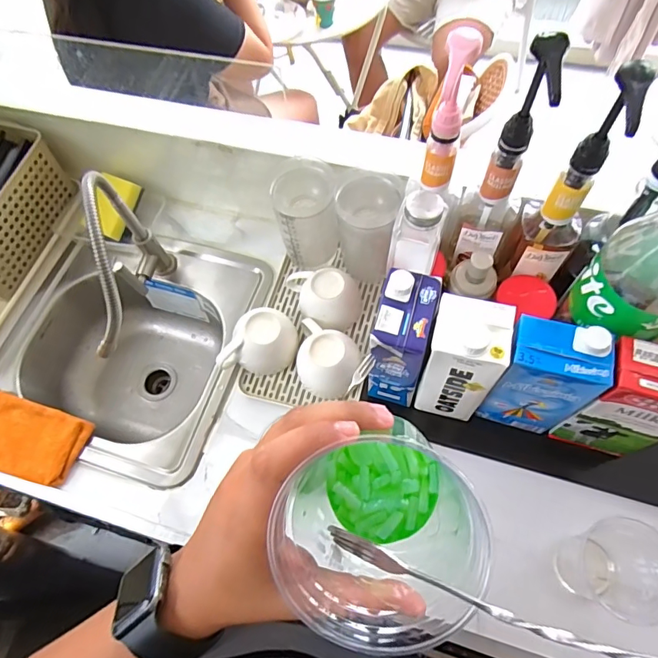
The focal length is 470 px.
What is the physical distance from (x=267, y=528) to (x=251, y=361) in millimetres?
461

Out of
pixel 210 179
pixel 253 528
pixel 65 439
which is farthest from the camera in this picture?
pixel 210 179

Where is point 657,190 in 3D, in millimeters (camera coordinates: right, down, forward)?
(327, -138, 471)

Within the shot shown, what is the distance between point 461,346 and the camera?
1.534 feet

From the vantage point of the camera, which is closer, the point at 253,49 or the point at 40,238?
the point at 40,238

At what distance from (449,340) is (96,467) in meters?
0.517

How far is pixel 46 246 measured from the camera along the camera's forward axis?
78.8cm

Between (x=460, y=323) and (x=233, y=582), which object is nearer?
(x=233, y=582)

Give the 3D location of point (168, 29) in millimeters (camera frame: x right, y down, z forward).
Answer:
(-310, -579, 914)

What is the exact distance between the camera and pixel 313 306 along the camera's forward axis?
2.202 feet

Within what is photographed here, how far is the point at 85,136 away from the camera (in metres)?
0.745

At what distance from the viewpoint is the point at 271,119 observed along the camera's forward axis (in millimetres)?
1206

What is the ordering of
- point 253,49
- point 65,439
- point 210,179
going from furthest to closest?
point 253,49, point 210,179, point 65,439

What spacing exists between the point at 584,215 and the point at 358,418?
48.6 cm

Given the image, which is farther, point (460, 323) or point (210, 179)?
point (210, 179)

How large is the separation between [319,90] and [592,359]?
1872 millimetres

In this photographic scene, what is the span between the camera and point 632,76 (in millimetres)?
381

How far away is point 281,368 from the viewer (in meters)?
0.670

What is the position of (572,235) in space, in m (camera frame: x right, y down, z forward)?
(0.277, -0.107, 0.537)

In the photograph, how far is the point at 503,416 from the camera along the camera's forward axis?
59.8cm

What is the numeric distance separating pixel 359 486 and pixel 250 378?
40.2 cm

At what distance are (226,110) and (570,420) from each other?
3.428 feet

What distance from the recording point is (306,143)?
1240 mm
